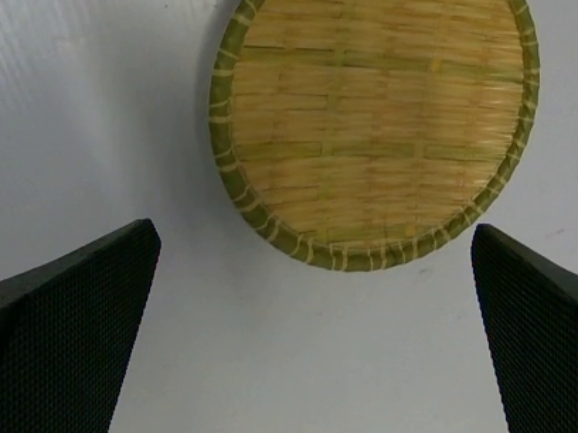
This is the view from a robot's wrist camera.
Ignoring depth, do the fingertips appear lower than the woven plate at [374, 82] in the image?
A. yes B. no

A

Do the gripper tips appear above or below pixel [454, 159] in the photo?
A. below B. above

A

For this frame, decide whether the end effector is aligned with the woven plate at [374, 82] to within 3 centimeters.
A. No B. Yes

A

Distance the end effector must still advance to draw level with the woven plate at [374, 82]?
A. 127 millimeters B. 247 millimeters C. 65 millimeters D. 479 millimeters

A

